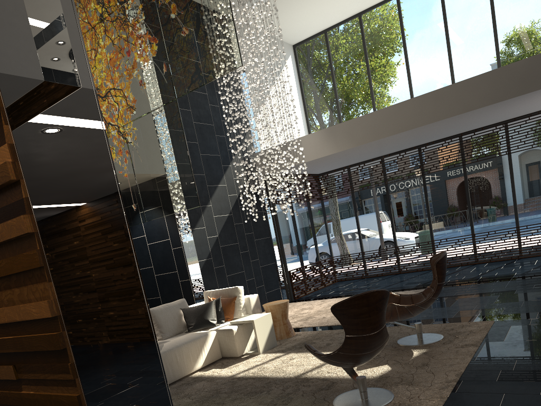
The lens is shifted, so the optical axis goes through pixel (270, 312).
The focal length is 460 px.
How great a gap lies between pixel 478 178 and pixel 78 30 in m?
9.86

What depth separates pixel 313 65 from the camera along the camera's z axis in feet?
36.2

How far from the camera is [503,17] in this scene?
877cm

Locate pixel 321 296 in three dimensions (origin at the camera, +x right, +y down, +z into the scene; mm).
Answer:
(1120, -356, 10009)

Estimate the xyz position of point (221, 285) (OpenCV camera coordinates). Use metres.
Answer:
(-0.90, -0.49, 8.39)

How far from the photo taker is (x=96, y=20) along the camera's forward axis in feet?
8.50

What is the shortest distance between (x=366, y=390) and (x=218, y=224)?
5.58 m

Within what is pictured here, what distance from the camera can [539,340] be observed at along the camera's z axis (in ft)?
14.0

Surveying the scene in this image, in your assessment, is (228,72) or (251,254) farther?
(251,254)

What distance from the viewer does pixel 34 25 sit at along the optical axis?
1.28 meters

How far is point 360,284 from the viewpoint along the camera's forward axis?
421 inches

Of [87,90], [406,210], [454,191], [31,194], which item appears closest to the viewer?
[31,194]

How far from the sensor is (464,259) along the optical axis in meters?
10.2

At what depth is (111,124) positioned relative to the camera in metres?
2.72

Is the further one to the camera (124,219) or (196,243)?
(196,243)

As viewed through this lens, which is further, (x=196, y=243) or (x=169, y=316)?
(x=196, y=243)

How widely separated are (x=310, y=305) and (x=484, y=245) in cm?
415

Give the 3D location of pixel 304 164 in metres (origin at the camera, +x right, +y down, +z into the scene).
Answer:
(0.60, -2.62, 8.06)

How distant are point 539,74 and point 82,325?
26.2 feet

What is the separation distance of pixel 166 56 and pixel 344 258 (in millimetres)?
9737

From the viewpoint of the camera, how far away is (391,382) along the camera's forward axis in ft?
12.9

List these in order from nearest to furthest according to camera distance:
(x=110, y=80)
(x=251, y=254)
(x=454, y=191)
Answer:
(x=110, y=80), (x=251, y=254), (x=454, y=191)

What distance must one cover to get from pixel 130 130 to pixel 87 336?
1752mm
